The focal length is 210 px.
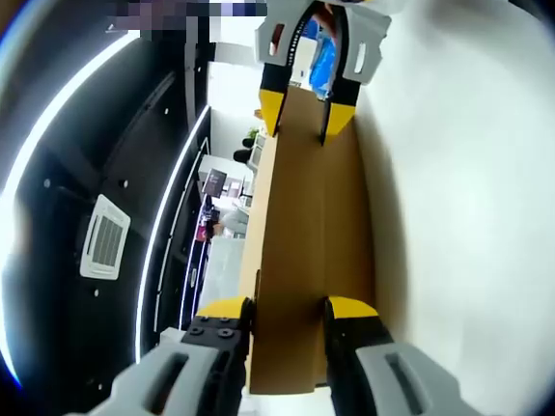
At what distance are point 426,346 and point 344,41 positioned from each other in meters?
0.208

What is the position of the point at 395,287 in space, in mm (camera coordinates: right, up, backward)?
(84, -57, -120)

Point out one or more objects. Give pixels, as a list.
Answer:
- square vent [104, 236]

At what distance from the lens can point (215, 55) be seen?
145.28 inches

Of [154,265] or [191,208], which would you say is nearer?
[154,265]

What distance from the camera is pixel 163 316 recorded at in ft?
13.481

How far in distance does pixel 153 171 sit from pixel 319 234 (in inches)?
152.67

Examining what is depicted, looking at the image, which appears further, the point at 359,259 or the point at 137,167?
the point at 137,167

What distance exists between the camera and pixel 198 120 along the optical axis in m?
4.580

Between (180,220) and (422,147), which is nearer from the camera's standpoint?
(422,147)

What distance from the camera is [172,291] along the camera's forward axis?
4.633 m

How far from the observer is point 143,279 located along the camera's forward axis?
312.6cm

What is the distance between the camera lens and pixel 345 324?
3.08 inches

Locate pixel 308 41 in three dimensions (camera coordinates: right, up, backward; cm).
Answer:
(4.6, 26.2, -23.7)

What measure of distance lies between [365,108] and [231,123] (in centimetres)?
578.9

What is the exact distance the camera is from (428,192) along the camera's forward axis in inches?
4.30

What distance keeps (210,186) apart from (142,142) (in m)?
1.490

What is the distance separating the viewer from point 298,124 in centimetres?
17.3
